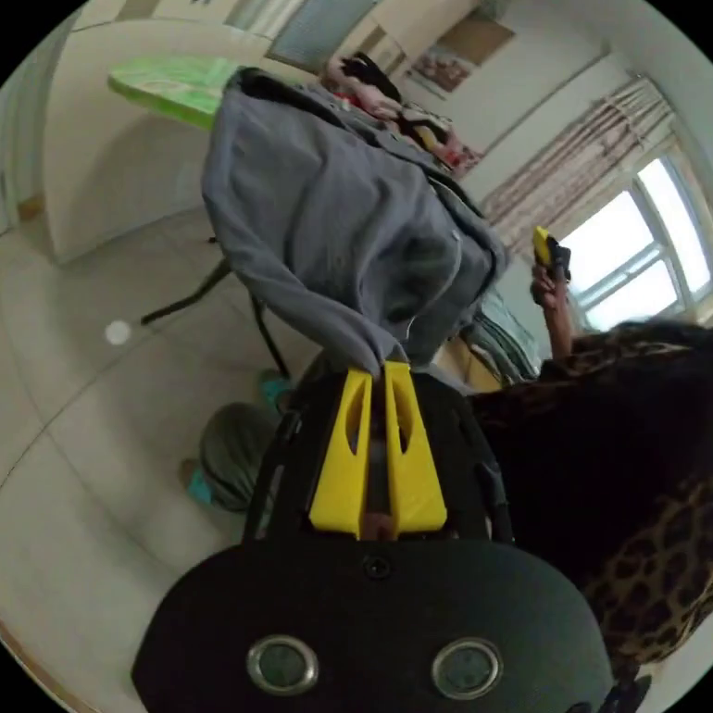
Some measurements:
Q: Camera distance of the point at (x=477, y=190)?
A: The point at (x=477, y=190) lies at roughly 209.6cm from the camera.
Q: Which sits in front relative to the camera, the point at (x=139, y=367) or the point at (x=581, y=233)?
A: When the point at (x=139, y=367) and the point at (x=581, y=233) are compared by distance to the camera, the closer is the point at (x=139, y=367).
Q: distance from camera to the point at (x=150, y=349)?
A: The camera's distance to the point at (x=150, y=349) comes out to 90.3cm.
